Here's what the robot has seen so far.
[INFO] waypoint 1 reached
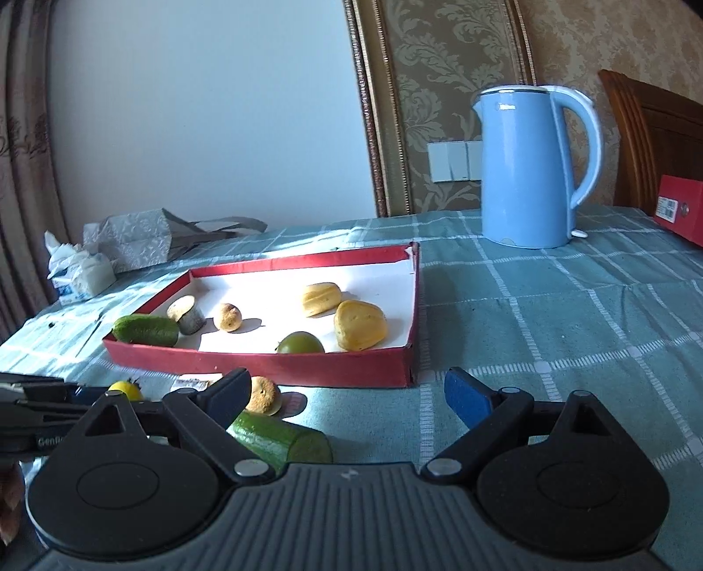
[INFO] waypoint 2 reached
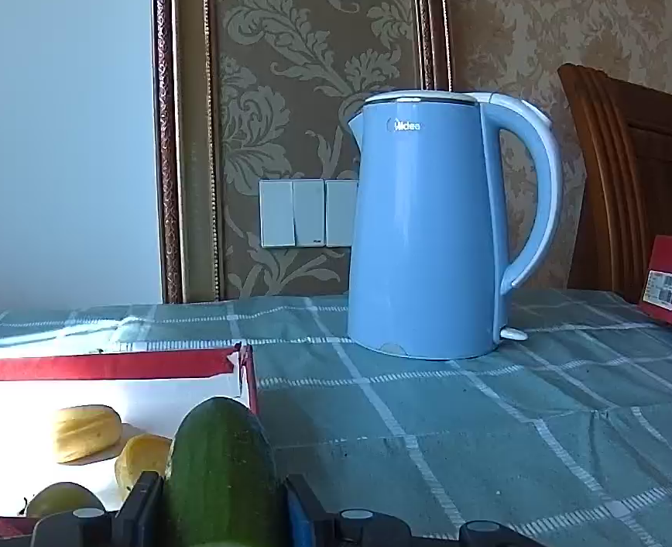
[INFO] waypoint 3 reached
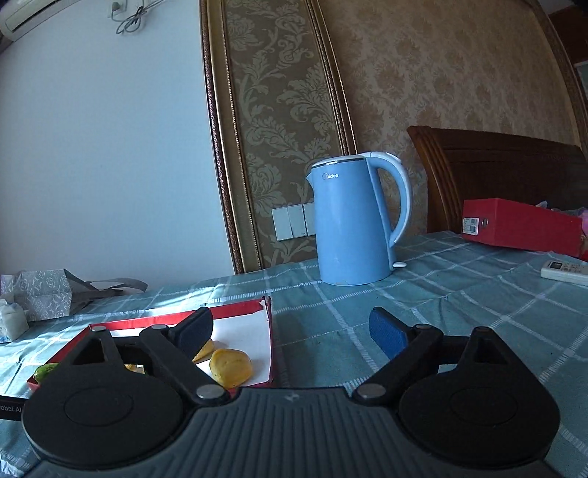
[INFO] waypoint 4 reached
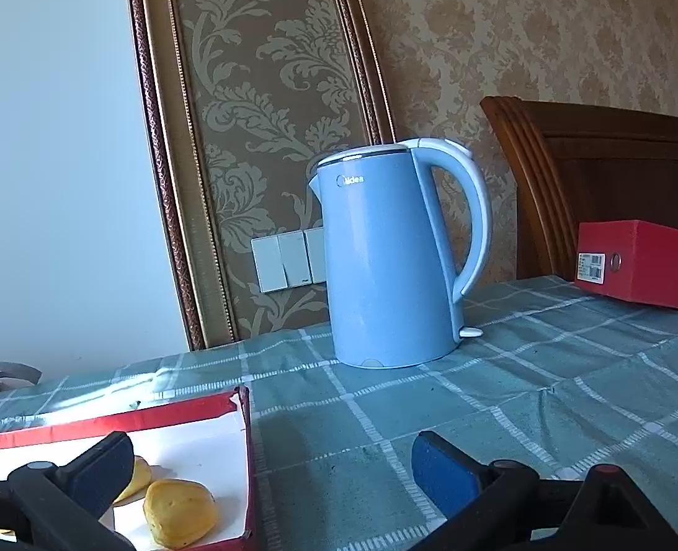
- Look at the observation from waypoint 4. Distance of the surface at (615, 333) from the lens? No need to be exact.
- About 46 centimetres
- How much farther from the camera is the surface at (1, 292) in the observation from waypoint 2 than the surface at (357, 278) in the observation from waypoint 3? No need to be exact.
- 25 centimetres
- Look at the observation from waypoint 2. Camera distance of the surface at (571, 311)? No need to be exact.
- About 68 centimetres
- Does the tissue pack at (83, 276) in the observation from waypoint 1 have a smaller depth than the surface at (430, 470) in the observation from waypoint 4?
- No
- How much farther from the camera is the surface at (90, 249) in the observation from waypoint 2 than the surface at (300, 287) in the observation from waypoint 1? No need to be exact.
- 37 centimetres
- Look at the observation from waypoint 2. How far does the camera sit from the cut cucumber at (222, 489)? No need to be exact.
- About 11 centimetres
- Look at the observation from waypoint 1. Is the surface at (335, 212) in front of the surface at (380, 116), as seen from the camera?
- No
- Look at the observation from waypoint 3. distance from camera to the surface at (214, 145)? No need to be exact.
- About 71 centimetres
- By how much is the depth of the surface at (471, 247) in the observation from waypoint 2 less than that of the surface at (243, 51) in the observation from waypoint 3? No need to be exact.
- 19 centimetres
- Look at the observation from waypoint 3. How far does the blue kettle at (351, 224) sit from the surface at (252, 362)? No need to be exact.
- About 30 centimetres
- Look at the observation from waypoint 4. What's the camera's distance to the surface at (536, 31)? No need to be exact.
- About 95 centimetres
